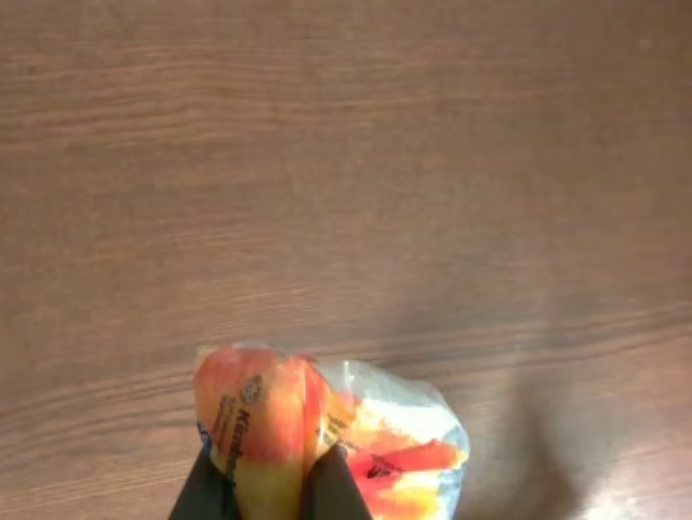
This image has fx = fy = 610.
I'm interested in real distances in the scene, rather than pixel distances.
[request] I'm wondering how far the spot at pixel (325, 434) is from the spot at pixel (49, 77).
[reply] It comes to 30.4 cm.
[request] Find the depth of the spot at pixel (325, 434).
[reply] Its depth is about 9.0 cm.
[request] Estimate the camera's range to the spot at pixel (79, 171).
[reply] I'd say 32.0 cm.
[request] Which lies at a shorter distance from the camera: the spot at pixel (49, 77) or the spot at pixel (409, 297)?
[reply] The spot at pixel (49, 77) is closer.
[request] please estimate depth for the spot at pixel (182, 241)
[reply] About 33.8 cm.
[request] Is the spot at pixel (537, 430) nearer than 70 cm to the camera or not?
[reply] yep
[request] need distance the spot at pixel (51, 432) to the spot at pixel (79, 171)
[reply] It's about 14.2 cm.
